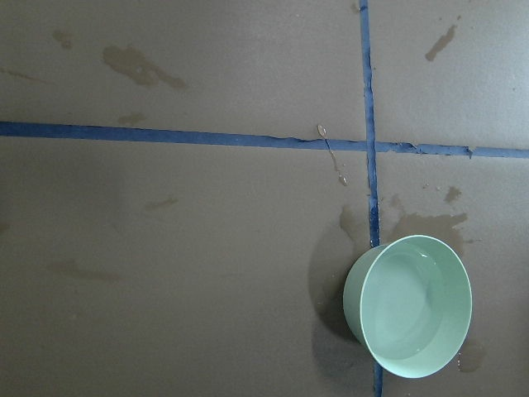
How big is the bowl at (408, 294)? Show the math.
Real size ≈ 11.5 cm
Edge pixels: (388, 244), (432, 372)
Size in pixels = √((432 − 388)² + (372 − 244)²) = 135 px
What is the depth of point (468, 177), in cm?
41.0
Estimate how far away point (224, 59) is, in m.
0.324
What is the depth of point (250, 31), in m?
0.333
